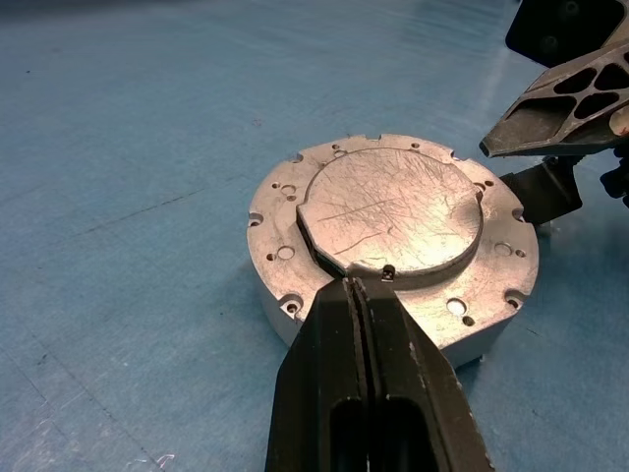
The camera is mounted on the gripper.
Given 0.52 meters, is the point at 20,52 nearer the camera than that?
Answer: yes
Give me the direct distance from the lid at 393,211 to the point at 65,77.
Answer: around 0.276 meters
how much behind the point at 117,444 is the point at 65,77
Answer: around 0.169 meters
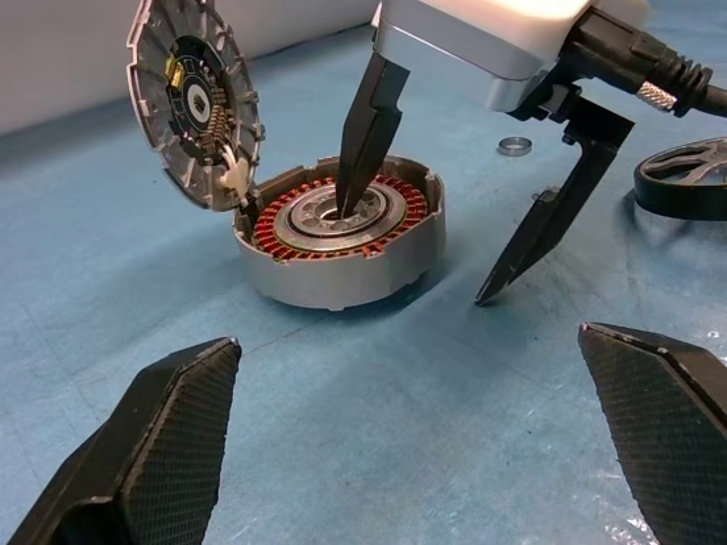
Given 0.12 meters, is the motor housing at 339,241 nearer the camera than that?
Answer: no
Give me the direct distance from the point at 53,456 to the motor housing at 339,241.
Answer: around 0.133 meters
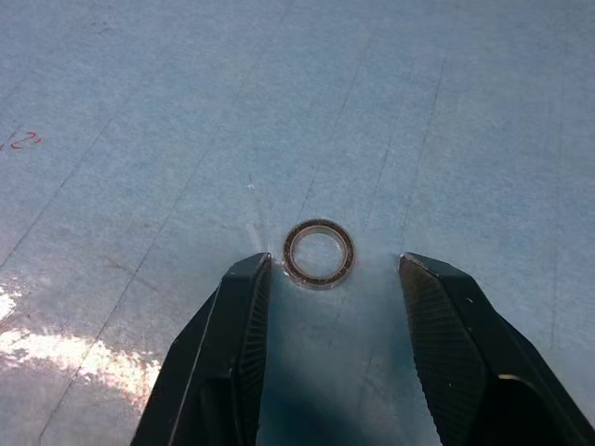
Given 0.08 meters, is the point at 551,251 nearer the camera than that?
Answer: no
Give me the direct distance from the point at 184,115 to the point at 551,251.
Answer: around 0.132 meters
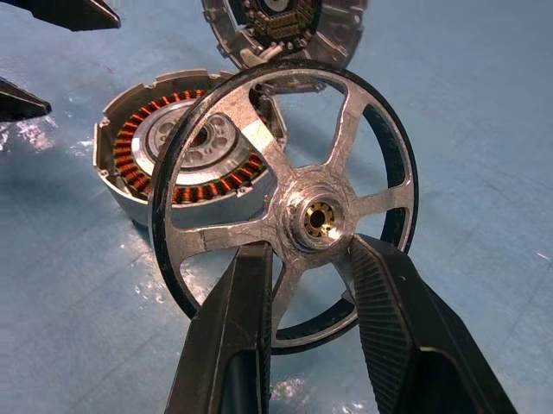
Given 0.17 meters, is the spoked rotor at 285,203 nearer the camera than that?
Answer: yes
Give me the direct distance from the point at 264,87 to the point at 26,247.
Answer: around 0.158 meters
